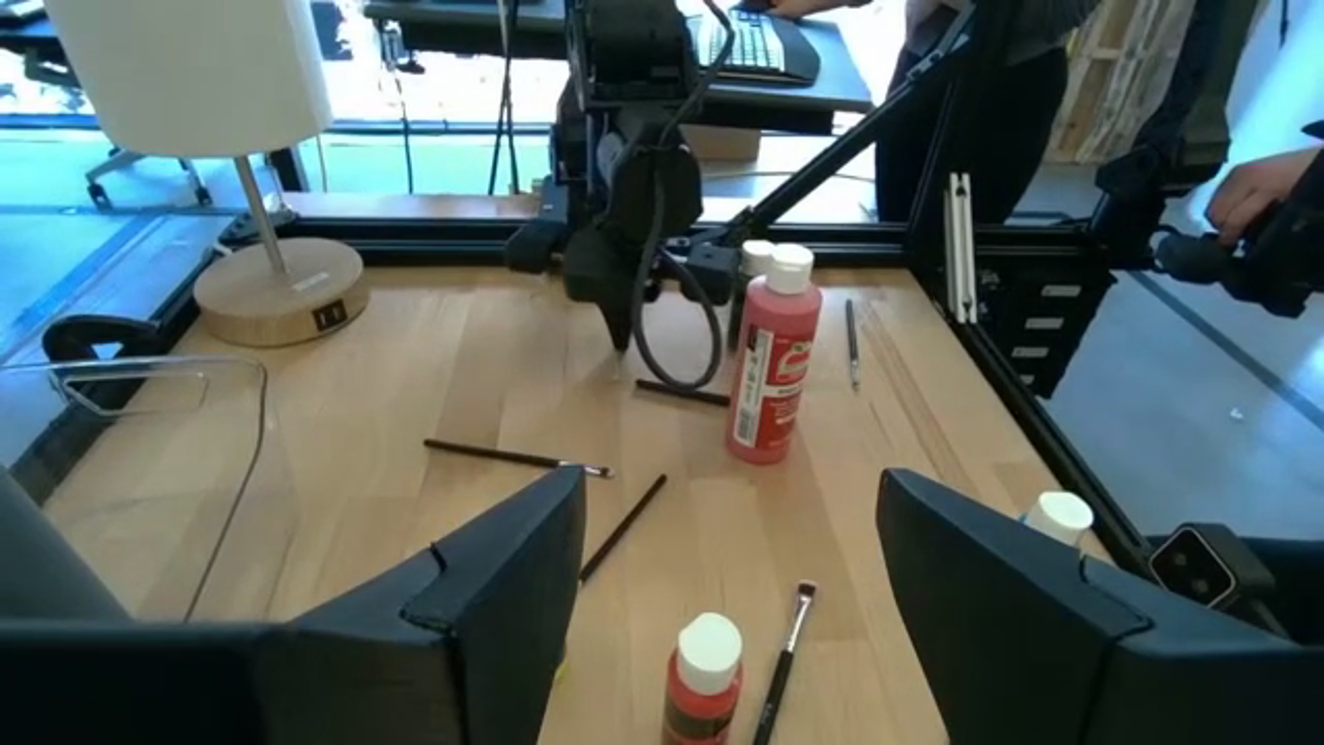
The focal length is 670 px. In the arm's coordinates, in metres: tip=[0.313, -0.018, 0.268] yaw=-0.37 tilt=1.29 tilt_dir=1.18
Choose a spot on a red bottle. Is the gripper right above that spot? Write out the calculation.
Red bottle: pixel (783, 299)
Spot straight below the gripper: below the picture
Gap right in the picture: about 0.068 m
Gap up in the picture: about 0.294 m
Picture right, in the arm's axes = (cos(yaw), sin(yaw)) = (cos(-0.37), sin(-0.37)) = (0.932, -0.362)
Picture up, in the arm's axes = (-sin(yaw), cos(yaw)) = (0.362, 0.932)
Move = gap right * picture right + gap up * picture up = 0.068 * (0.932, -0.362) + 0.294 * (0.362, 0.932) = (0.170, 0.249) m
Goal = tip + move = (0.313, -0.018) + (0.170, 0.249) = (0.483, 0.231) m
Length of the move = sqrt(0.170^2 + 0.249^2) = 0.301 m
Lined up (within 0.02 m)? 0.301 >= 0.02, so no
